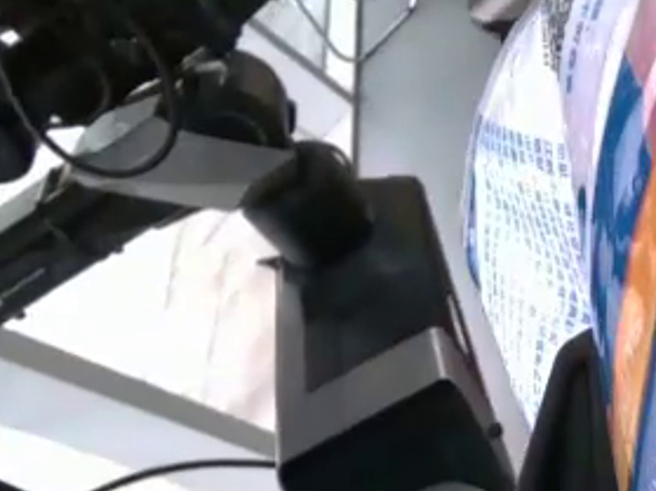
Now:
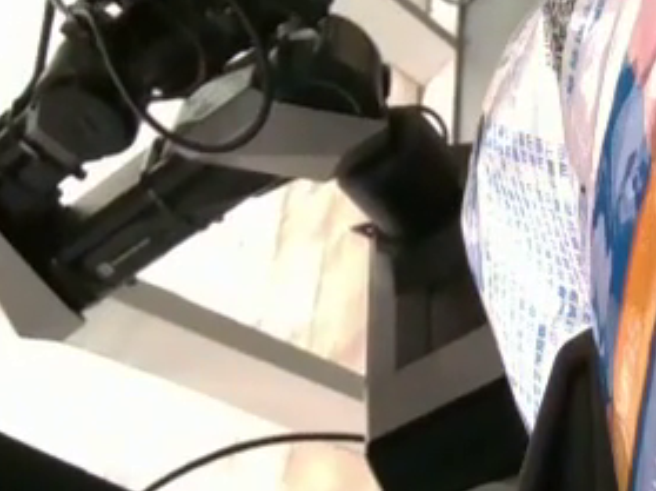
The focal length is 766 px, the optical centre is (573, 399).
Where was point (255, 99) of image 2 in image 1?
[160, 128]
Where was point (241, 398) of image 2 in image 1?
[130, 455]
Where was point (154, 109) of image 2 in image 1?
[54, 135]
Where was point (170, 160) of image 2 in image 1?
[68, 189]
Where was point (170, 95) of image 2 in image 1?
[70, 123]
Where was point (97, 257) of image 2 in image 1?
out of view
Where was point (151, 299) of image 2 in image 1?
[30, 353]
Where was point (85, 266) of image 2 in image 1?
out of view
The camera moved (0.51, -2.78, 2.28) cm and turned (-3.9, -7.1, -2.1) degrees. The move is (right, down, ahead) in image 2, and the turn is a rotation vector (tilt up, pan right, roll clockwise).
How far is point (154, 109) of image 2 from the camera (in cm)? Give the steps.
Match in image 1: (54, 135)
Lens distortion: too large to triangulate
Estimated depth ~ 50.9 cm
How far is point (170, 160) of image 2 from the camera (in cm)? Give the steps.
Match in image 1: (68, 189)
Lens distortion: too large to triangulate
Estimated depth ~ 52.2 cm
